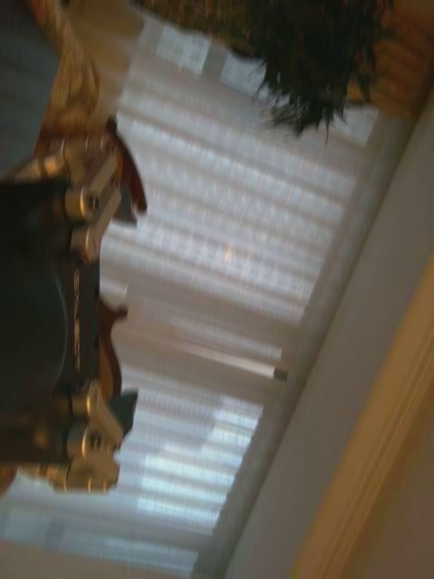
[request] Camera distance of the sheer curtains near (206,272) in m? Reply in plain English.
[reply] The camera sees the sheer curtains near (206,272) at a depth of 2.41m.
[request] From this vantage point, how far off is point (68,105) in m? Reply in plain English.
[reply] Point (68,105) sits 1.20m from the camera.
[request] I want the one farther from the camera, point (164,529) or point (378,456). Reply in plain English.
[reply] Of the pair point (164,529) and point (378,456), the one farther out is point (164,529).
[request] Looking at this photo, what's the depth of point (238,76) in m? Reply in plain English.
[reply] The depth of point (238,76) is 2.22m.
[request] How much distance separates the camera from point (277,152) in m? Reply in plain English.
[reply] The camera is separated from point (277,152) by 2.31m.
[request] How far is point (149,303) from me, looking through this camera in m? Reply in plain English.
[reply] Measured from the camera, point (149,303) is 2.40m away.
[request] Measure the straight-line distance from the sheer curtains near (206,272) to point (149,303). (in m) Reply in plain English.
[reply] The estimated distance from point (149,303) to the sheer curtains near (206,272) is 0.44m.
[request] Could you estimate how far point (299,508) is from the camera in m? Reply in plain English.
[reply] Along the camera's viewing axis, point (299,508) is 1.94m out.
